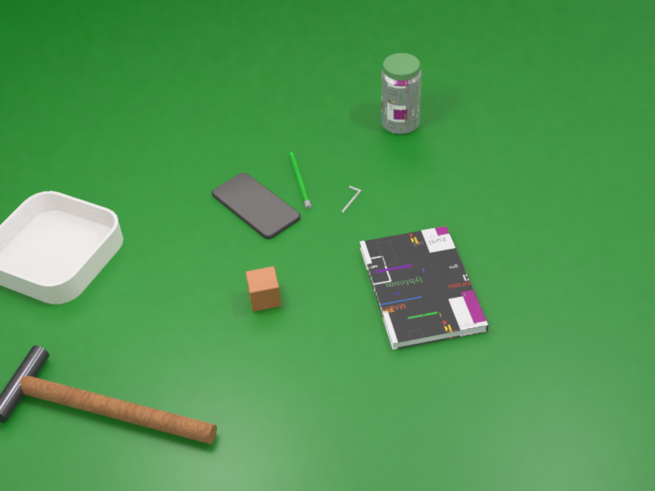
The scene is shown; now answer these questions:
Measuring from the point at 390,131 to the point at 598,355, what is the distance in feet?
1.79

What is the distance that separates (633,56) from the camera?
5.550 feet

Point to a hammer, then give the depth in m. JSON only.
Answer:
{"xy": [93, 402], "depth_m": 1.177}

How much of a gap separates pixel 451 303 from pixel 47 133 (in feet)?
2.62

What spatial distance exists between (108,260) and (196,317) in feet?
0.61

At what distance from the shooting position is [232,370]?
4.044 feet

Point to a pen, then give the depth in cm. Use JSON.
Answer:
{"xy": [300, 181], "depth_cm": 147.9}

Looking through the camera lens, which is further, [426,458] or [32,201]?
[32,201]

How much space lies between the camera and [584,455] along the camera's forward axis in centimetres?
111.9

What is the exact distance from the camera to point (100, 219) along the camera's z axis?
4.691 ft

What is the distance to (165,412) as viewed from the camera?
45.74 inches

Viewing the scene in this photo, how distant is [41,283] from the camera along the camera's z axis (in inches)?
51.35

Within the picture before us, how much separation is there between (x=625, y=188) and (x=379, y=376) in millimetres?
538

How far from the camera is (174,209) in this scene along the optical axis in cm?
145.8

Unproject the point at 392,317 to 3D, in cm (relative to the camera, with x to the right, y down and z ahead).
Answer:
(9.1, 10.1, 126.5)

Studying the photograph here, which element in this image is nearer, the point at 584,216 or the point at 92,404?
the point at 92,404

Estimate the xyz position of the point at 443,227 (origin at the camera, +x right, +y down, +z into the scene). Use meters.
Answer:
(0.177, -0.028, 1.384)

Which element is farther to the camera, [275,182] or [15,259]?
[275,182]

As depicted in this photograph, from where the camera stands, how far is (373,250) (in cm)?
135.5
